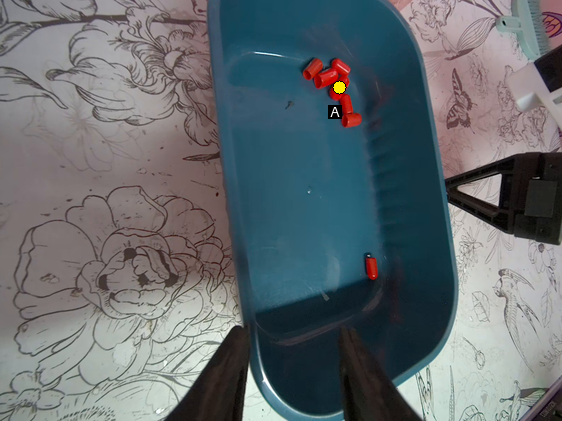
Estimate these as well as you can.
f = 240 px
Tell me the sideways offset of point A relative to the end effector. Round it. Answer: right by 4cm
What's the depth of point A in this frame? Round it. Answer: 21cm
